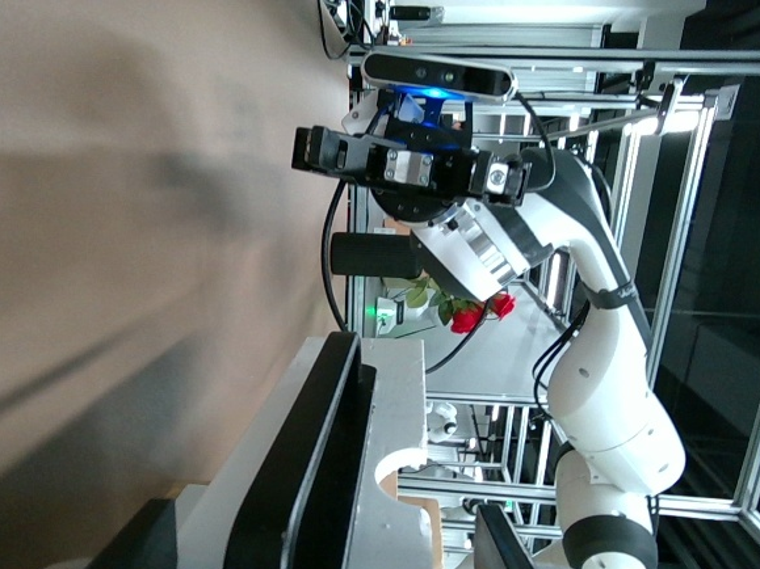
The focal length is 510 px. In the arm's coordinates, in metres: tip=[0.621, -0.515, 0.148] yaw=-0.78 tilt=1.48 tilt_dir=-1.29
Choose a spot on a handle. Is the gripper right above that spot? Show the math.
Handle: pixel (309, 485)
Spot straight below the gripper: (326, 512)
Error right in the picture: about -0.006 m
Error up in the picture: about 0.020 m
Picture right, in the arm's axes = (cos(yaw), sin(yaw)) = (cos(-0.78), sin(-0.78)) = (0.711, -0.703)
Picture up, in the arm's axes = (-sin(yaw), cos(yaw)) = (0.703, 0.711)
Move = error right * picture right + error up * picture up = -0.006 * (0.711, -0.703) + 0.020 * (0.703, 0.711) = (0.010, 0.018) m
Target = tip + move = (0.621, -0.515) + (0.010, 0.018) = (0.631, -0.497) m
Length of the move = sqrt(0.010^2 + 0.018^2) = 0.021 m
Lined up (within 0.02 m)? 0.021 >= 0.02, so no
